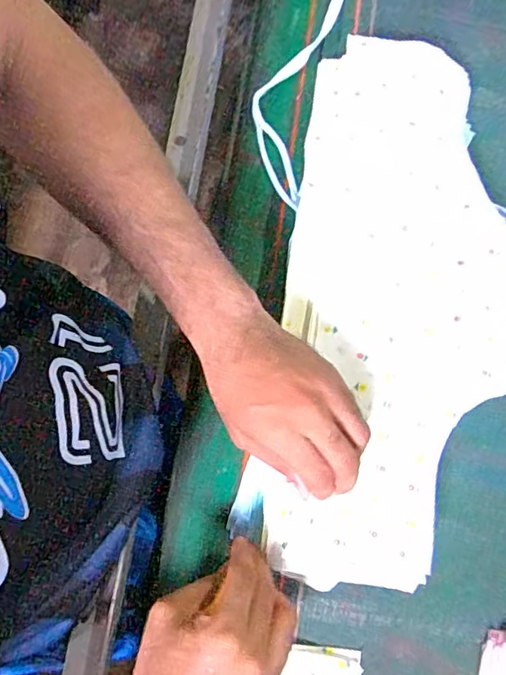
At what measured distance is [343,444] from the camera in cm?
36.0

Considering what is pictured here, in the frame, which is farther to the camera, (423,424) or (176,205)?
(423,424)

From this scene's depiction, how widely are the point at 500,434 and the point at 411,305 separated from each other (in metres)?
0.153

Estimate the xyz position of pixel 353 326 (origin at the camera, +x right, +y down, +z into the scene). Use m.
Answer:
(0.084, -0.008, 0.446)

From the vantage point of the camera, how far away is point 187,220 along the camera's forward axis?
37.7 centimetres

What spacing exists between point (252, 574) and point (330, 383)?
148 mm

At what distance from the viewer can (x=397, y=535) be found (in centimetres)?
39.9

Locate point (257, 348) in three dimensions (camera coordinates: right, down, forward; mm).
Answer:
(3, 8, 375)

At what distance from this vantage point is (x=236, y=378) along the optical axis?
36.8cm

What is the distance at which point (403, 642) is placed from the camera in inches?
17.03

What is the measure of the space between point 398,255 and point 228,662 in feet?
1.126

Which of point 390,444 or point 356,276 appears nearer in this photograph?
point 390,444

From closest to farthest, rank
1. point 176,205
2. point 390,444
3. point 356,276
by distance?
point 176,205 < point 390,444 < point 356,276

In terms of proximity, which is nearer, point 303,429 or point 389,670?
point 303,429

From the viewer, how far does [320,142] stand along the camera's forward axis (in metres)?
0.499

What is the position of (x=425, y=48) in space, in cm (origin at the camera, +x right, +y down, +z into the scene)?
(16.0, -26.6, 52.4)

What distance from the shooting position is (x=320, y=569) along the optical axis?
0.397 m

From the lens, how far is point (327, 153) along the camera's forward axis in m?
0.495

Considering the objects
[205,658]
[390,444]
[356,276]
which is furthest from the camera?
[356,276]

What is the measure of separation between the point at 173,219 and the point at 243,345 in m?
0.100

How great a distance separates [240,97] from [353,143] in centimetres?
14.0

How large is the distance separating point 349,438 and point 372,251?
0.585ft

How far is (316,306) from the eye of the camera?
45.3 cm
